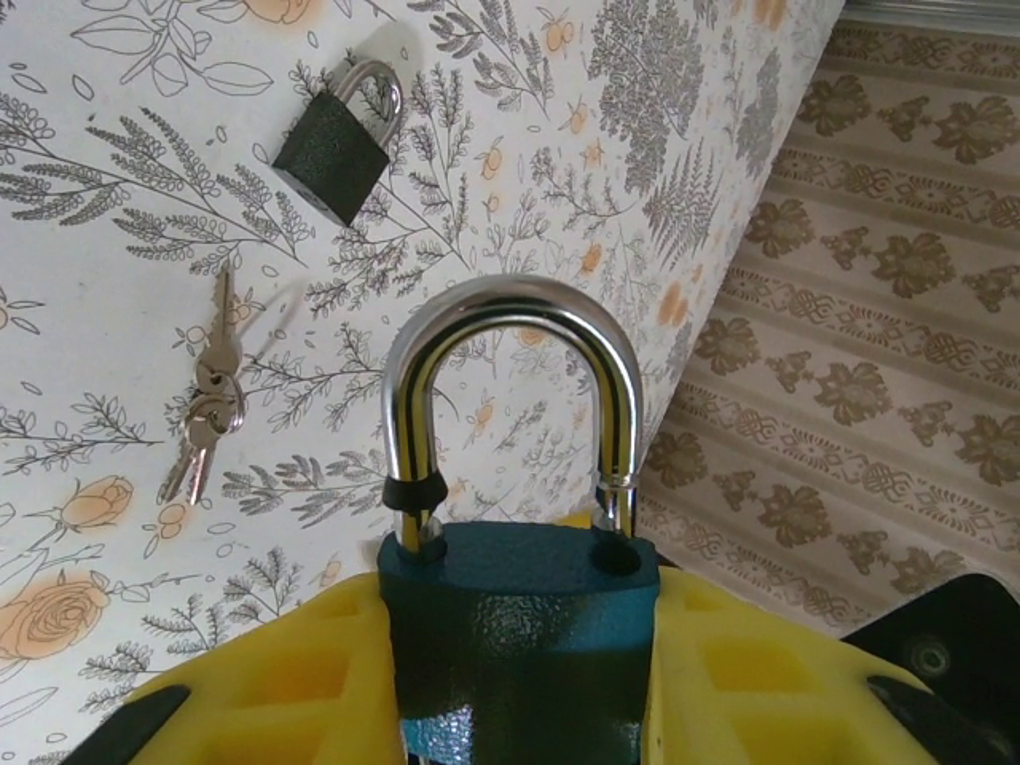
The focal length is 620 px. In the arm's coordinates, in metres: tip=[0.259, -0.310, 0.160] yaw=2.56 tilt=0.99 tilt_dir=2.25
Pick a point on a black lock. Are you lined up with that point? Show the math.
Black lock: at (330, 160)
Spot straight below the gripper: (63, 320)
Offset right in the image ≈ 0.083 m
Offset up in the image ≈ 0.016 m
Image right, in the arm's axes = (cos(yaw), sin(yaw)) = (cos(2.56), sin(2.56)) = (-0.836, 0.549)
Image up, in the arm's axes = (-sin(yaw), cos(yaw)) = (-0.549, -0.836)
Move = offset right * image right + offset up * image up = 0.083 * (-0.836, 0.549) + 0.016 * (-0.549, -0.836) = (-0.078, 0.032) m
Target = tip + move = (0.259, -0.310) + (-0.078, 0.032) = (0.181, -0.278) m
Distance to move = sqrt((-0.078)^2 + 0.032^2) = 0.084 m
Lined up (within 0.02 m)? 0.084 >= 0.02, so no
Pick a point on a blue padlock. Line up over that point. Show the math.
Blue padlock: at (521, 622)
Spot straight below the gripper: (63, 320)
Offset right in the image ≈ -0.010 m (measured parallel to the ground, though from here the point appears right of the landing spot)
Offset up in the image ≈ 0.016 m (measured parallel to the ground, though from here the point appears below the landing spot)
Image right, in the arm's axes = (cos(yaw), sin(yaw)) = (cos(2.56), sin(2.56)) = (-0.836, 0.549)
Image up, in the arm's axes = (-sin(yaw), cos(yaw)) = (-0.549, -0.836)
Move = offset right * image right + offset up * image up = -0.010 * (-0.836, 0.549) + 0.016 * (-0.549, -0.836) = (0.000, -0.019) m
Target = tip + move = (0.259, -0.310) + (0.000, -0.019) = (0.259, -0.329) m
Distance to move = sqrt(0.000^2 + (-0.019)^2) = 0.019 m
Lined up before moving (within 0.02 m)? 0.019 < 0.02, so yes
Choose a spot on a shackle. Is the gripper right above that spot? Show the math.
Shackle: at (501, 302)
Spot straight below the gripper: (63, 320)
Offset right in the image ≈ 0.006 m
Offset up in the image ≈ 0.048 m
Image right, in the arm's axes = (cos(yaw), sin(yaw)) = (cos(2.56), sin(2.56)) = (-0.836, 0.549)
Image up, in the arm's axes = (-sin(yaw), cos(yaw)) = (-0.549, -0.836)
Move = offset right * image right + offset up * image up = 0.006 * (-0.836, 0.549) + 0.048 * (-0.549, -0.836) = (-0.031, -0.037) m
Target = tip + move = (0.259, -0.310) + (-0.031, -0.037) = (0.228, -0.347) m
Distance to move = sqrt((-0.031)^2 + (-0.037)^2) = 0.048 m
Lined up (within 0.02 m)? 0.048 >= 0.02, so no
